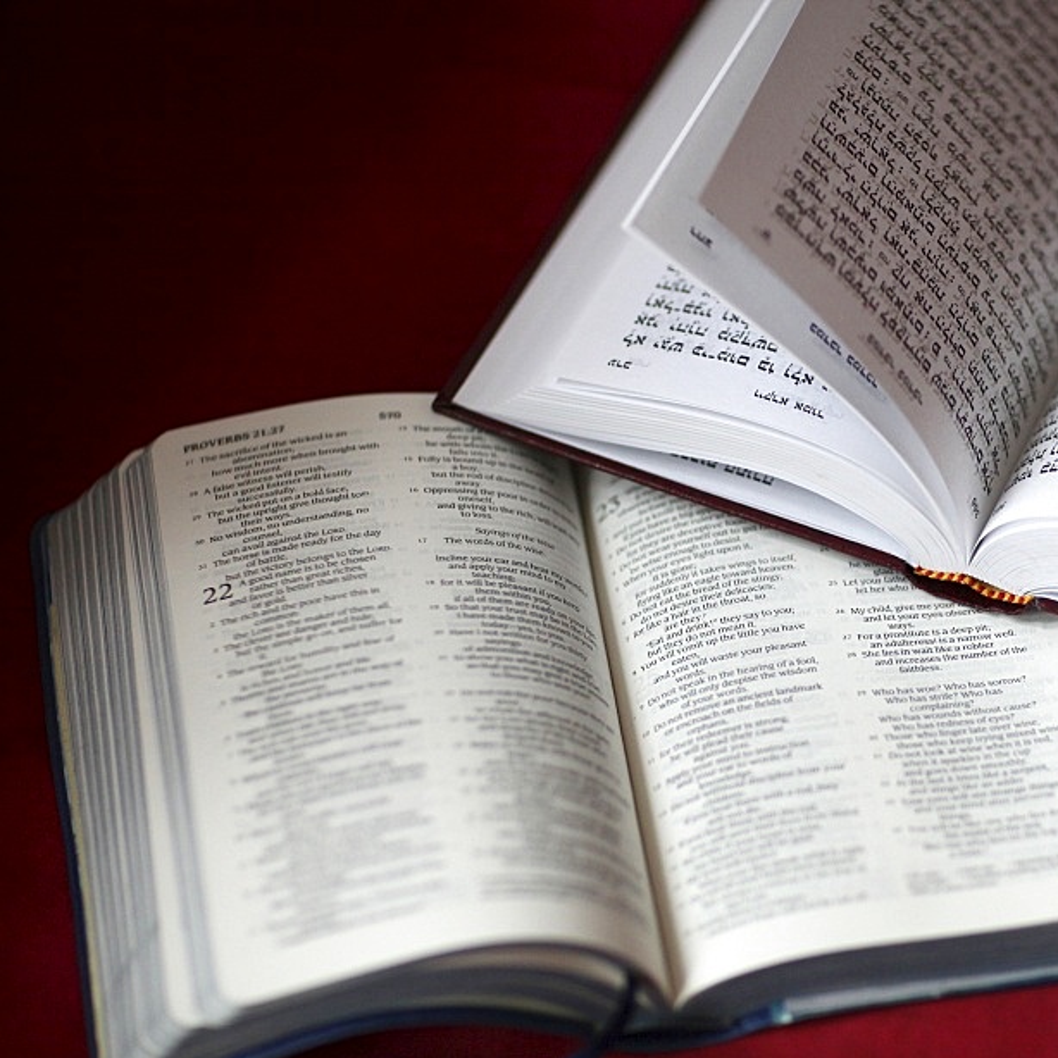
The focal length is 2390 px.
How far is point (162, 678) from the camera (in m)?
0.569
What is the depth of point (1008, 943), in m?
0.559
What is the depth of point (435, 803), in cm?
54.4
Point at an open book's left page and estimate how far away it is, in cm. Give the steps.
Position in the image: (364, 705)
Edge pixels: (276, 410), (441, 953)
Size in pixels = √((441 − 276)² + (953 − 410)²) = 568 px
Actual size ≈ 13.4 cm
Depth = focal length × actual size ÷ size in pixels = 2390 × 13.4 ÷ 568 = 56.4 cm
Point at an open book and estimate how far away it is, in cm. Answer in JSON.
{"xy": [569, 757], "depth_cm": 56.7}
